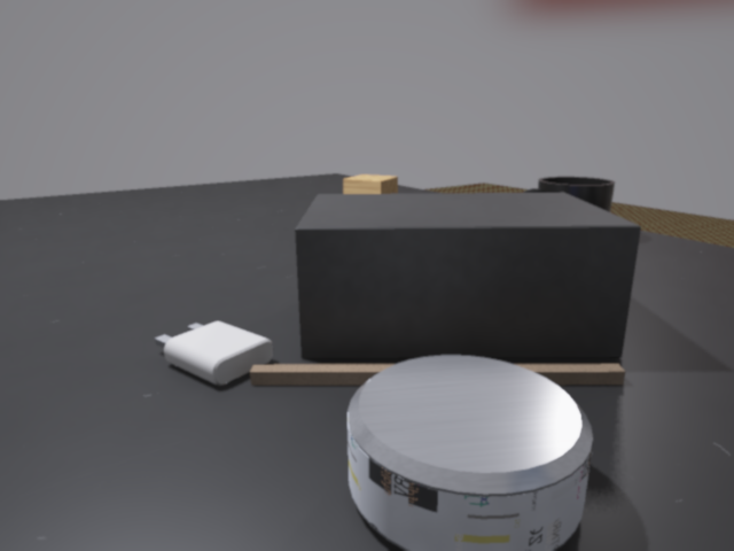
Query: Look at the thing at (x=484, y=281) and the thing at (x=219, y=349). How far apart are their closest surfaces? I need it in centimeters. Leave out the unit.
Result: 1.5
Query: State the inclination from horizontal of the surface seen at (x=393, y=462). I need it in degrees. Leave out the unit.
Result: 45
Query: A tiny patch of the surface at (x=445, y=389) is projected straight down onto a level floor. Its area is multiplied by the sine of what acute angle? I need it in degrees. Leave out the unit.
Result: 90
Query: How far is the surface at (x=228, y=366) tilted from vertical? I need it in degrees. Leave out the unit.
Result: 0
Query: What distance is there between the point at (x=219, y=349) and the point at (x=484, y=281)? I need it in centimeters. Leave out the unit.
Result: 14.6
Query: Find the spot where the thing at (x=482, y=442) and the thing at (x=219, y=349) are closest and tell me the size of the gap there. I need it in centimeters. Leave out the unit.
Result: 9.1
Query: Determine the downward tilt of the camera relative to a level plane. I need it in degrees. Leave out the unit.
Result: 17
